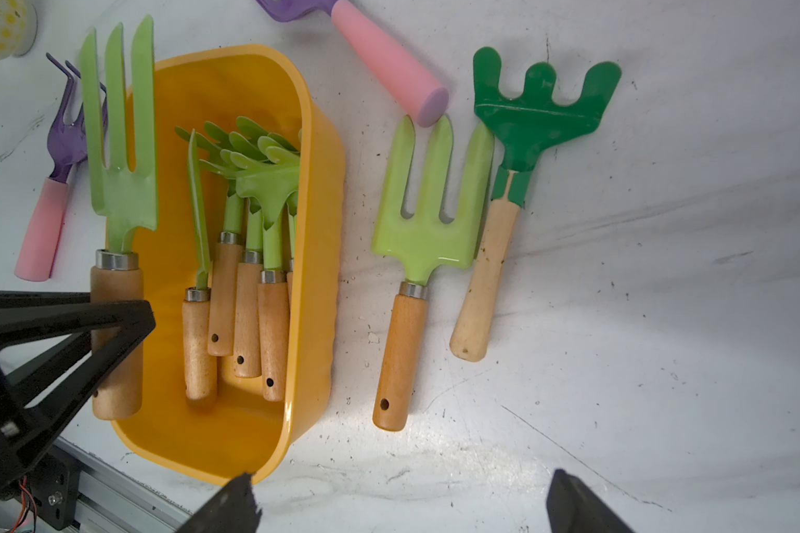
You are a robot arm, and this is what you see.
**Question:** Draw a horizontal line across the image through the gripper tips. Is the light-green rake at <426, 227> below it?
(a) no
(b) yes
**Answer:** (a)

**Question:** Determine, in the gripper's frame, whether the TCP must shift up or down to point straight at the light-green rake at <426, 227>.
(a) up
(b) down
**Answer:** (a)

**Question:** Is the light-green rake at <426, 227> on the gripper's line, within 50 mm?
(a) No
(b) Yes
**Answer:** (b)

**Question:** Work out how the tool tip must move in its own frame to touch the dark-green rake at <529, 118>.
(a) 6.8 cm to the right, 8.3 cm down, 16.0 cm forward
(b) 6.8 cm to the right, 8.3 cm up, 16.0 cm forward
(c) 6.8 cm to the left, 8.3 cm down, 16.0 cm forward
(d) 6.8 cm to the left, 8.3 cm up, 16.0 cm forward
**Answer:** (b)

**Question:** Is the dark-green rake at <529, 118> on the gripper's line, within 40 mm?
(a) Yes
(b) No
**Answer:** (b)

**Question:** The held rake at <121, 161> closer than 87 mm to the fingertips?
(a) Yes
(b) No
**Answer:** (b)

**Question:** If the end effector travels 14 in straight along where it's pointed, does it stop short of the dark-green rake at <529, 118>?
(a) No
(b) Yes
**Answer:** (a)

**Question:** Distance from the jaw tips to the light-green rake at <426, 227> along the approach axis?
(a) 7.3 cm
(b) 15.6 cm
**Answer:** (b)

